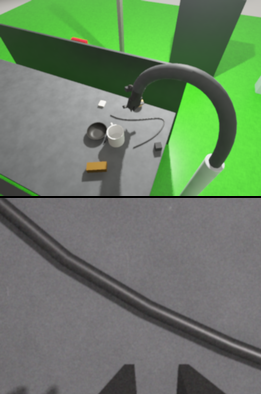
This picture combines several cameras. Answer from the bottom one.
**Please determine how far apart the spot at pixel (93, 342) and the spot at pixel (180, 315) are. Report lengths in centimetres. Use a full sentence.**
The distance of the spot at pixel (93, 342) from the spot at pixel (180, 315) is about 4.3 cm.

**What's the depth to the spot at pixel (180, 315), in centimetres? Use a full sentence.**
The distance from the camera to the spot at pixel (180, 315) is 19.0 cm.

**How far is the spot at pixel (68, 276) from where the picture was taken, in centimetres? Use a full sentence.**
The camera is separated from the spot at pixel (68, 276) by 19.8 cm.

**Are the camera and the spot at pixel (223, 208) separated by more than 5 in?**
yes

